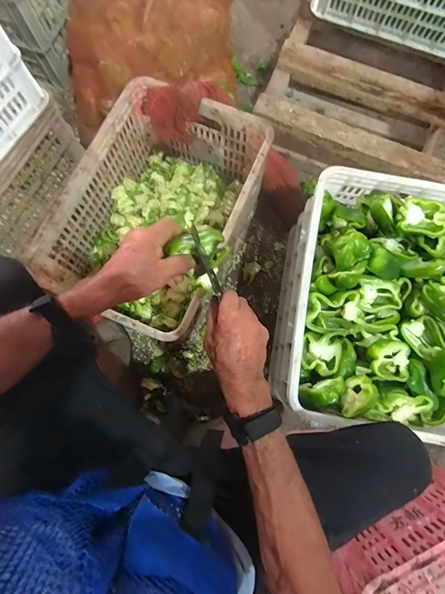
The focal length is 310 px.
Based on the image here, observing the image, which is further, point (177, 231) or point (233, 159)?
point (233, 159)

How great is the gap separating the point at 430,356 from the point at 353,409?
7.78 inches

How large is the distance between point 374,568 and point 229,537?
0.350 metres

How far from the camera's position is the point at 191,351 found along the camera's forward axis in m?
0.815

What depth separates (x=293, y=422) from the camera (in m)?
0.738

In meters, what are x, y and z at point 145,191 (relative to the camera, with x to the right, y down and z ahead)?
(-0.204, -0.279, 0.819)

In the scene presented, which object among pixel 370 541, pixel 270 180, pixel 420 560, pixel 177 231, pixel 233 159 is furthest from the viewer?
pixel 270 180

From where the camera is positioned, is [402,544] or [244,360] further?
[402,544]

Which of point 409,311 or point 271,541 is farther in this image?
point 409,311

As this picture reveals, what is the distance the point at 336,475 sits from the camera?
442mm

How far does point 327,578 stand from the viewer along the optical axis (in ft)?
0.927

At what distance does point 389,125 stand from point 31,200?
1.039 m

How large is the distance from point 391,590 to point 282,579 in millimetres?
358

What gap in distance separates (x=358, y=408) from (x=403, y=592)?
11.87 inches

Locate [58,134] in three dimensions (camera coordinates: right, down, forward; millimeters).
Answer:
(-397, -392, 748)

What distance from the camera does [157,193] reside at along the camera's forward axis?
32.68 inches

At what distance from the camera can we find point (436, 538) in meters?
0.549

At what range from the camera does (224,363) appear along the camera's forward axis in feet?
1.262

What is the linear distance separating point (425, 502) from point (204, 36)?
1203 millimetres

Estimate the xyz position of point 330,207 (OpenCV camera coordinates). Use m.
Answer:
(0.239, -0.198, 0.685)

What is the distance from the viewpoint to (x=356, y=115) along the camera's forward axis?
0.943 m

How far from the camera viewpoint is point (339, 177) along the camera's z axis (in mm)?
673

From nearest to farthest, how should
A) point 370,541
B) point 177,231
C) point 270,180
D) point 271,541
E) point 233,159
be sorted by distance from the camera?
point 271,541
point 177,231
point 370,541
point 233,159
point 270,180
